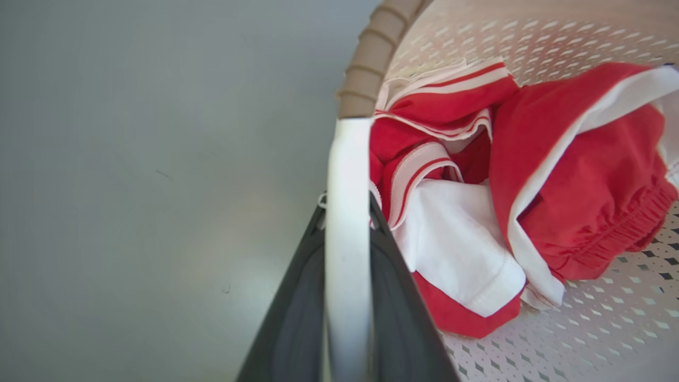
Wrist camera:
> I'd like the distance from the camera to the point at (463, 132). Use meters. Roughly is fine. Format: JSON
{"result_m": 0.16}
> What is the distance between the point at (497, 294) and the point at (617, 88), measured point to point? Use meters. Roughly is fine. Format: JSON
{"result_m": 0.12}
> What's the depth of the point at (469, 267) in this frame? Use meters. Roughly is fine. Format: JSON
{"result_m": 0.15}
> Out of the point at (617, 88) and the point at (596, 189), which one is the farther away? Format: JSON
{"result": "point at (596, 189)"}
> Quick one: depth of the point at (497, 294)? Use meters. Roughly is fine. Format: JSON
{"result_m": 0.15}
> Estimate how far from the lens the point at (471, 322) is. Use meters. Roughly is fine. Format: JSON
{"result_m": 0.17}
